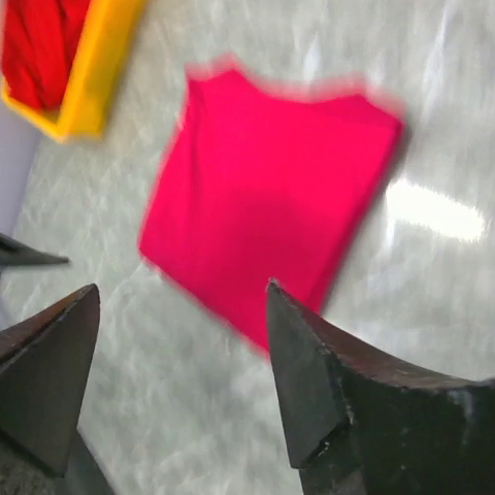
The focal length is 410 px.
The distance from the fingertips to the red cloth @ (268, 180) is 9.2 inches.
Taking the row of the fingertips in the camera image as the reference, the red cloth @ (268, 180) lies above it.
